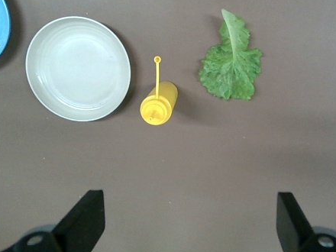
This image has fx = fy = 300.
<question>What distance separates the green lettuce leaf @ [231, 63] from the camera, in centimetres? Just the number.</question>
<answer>55.4</answer>
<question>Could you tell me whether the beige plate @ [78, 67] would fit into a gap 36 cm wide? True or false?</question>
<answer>True</answer>
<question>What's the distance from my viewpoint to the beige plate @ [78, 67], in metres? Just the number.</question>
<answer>0.573</answer>
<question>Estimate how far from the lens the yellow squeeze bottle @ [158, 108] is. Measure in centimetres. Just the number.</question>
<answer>43.7</answer>
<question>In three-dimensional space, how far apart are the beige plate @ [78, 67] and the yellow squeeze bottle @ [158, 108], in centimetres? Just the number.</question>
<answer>23.8</answer>
